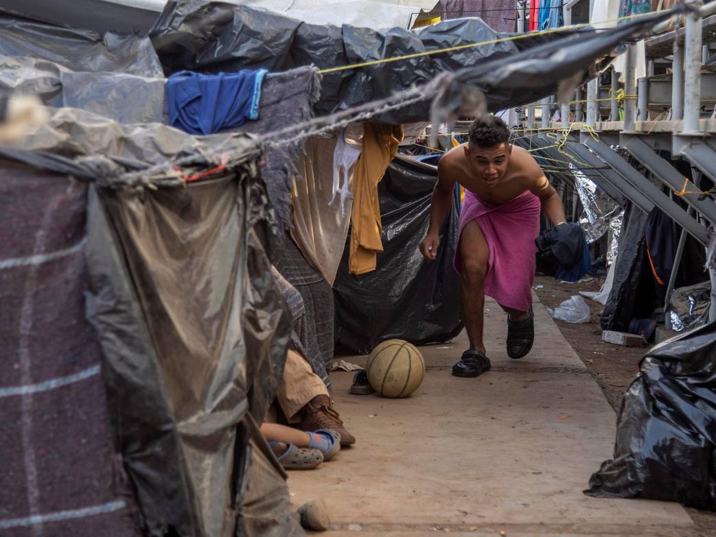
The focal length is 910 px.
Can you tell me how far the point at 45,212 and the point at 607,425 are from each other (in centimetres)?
430

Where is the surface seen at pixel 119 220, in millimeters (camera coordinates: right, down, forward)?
(-729, -146, 2792)

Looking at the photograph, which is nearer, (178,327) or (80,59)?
(178,327)

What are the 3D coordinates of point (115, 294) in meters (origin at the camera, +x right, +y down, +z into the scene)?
(-0.72, 0.08, 2.71)

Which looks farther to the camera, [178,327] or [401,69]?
[401,69]

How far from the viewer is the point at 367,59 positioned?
5.55m

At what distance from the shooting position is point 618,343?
8.95 metres

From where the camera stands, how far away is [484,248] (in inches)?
293

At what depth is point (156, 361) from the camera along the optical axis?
9.21 feet

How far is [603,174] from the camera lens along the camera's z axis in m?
9.78

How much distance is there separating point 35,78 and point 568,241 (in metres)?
6.03

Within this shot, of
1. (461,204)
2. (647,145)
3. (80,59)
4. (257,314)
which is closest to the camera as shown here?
(257,314)

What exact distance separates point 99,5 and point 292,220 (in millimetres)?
1815

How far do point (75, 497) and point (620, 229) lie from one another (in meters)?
8.97

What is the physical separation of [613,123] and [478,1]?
504 cm

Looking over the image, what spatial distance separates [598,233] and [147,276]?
32.7 ft

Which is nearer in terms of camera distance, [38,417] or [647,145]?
[38,417]

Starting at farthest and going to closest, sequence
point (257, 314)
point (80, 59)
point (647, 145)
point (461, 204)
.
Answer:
point (461, 204), point (647, 145), point (80, 59), point (257, 314)

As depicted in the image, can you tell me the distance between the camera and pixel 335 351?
26.9 ft

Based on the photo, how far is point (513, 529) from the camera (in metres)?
4.23

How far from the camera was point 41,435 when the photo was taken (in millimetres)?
2752

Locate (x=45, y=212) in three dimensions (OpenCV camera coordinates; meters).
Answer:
(-0.93, -0.17, 2.72)

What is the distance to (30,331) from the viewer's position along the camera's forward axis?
2729 mm
